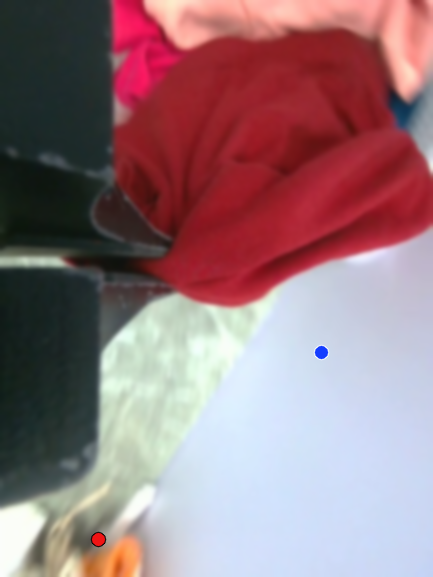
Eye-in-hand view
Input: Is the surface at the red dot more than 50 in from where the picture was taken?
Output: No
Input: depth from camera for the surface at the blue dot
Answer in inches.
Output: Estimated at 16.8 in.
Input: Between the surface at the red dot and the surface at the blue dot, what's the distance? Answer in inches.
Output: About 25.3 in apart.
